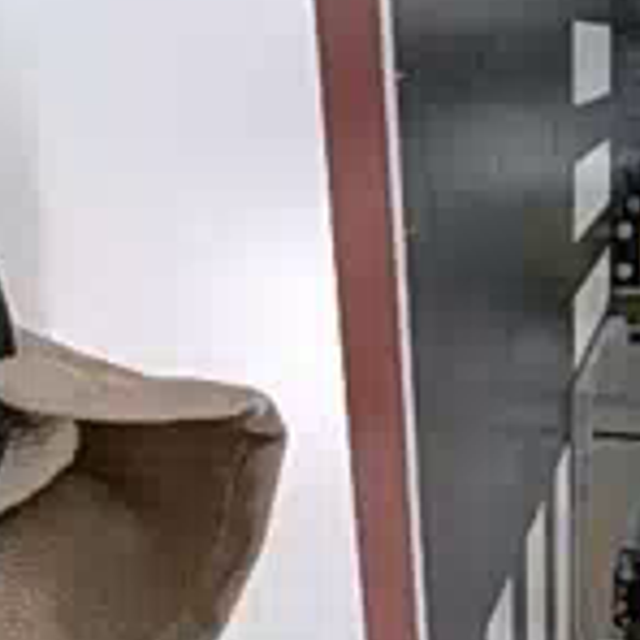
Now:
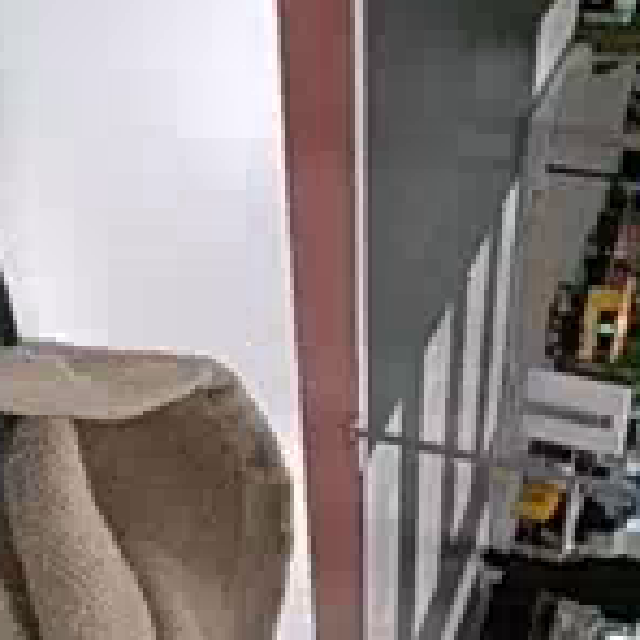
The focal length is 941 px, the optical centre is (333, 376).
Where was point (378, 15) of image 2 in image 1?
[420, 297]
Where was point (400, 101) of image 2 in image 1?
[445, 376]
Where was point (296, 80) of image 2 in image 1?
[345, 359]
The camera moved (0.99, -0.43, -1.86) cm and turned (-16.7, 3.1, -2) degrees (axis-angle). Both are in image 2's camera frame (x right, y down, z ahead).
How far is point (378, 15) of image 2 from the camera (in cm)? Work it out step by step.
In image 1: (420, 297)
Lens distortion: small
Corrected for the turn = (420, 297) rotated by (16.7, -3.1, 2) degrees = (381, 9)
Shift in y = 9 - 15 = -6 px, too small to triangulate
Depth ~ 324.8 cm
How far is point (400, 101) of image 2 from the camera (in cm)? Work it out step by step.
In image 1: (445, 376)
Lens distortion: small
Corrected for the turn = (445, 376) rotated by (16.7, -3.1, 2) degrees = (402, 98)
Shift in y = 98 - 101 = -3 px, too small to triangulate
Depth ~ 368.7 cm
